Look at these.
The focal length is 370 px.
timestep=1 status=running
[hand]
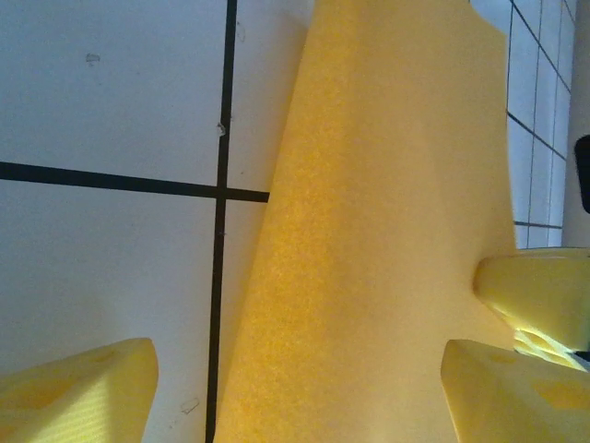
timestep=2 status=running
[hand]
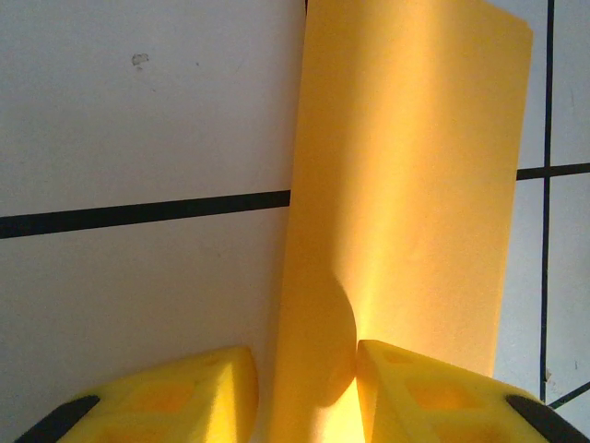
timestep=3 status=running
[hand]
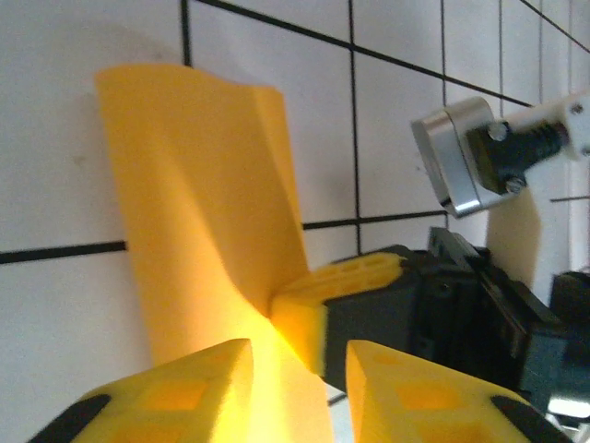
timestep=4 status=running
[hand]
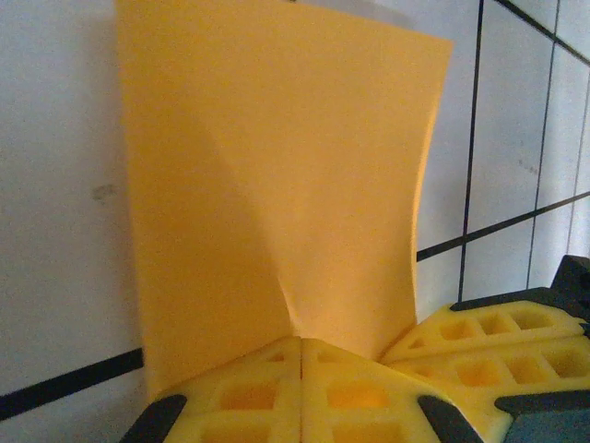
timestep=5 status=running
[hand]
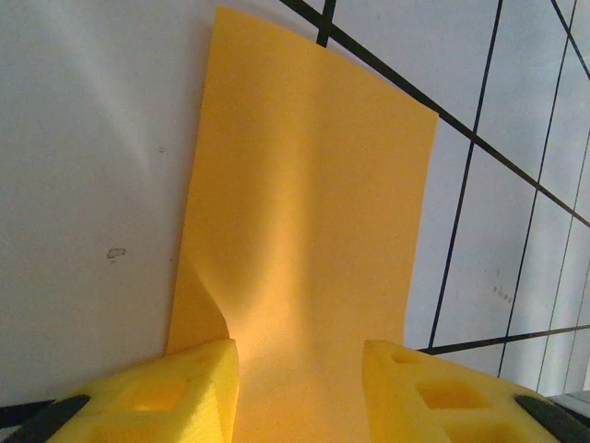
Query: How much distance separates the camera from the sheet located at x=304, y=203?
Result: 10 cm
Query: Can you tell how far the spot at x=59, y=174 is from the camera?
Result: 7 cm
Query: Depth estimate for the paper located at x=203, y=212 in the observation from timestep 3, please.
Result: 15 cm
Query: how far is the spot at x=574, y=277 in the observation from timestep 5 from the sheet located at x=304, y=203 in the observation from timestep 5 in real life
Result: 35 cm
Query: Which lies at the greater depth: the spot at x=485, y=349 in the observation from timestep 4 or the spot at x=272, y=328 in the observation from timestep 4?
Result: The spot at x=485, y=349 in the observation from timestep 4
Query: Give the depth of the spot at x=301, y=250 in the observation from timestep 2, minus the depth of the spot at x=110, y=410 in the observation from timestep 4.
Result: 2 cm
